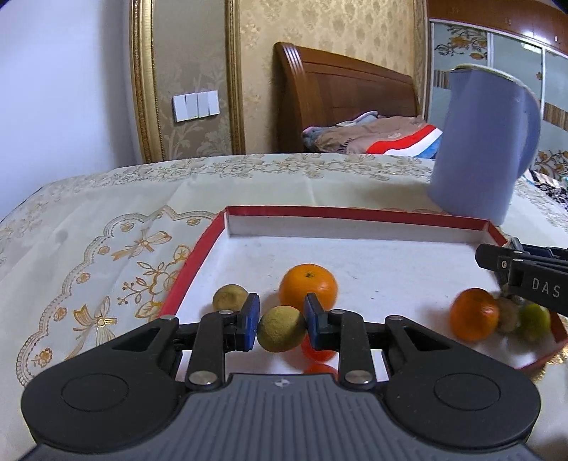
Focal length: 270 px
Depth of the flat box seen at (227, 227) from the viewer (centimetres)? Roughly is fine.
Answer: Depth: 27cm.
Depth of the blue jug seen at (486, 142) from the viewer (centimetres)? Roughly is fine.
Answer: Depth: 27cm.
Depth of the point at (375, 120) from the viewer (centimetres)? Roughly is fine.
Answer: Depth: 133cm.
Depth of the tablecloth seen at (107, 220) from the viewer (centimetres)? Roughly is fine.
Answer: Depth: 32cm.
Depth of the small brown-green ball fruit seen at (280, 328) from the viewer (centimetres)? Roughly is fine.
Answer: Depth: 13cm.
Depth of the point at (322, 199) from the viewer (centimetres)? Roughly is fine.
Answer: Depth: 36cm.
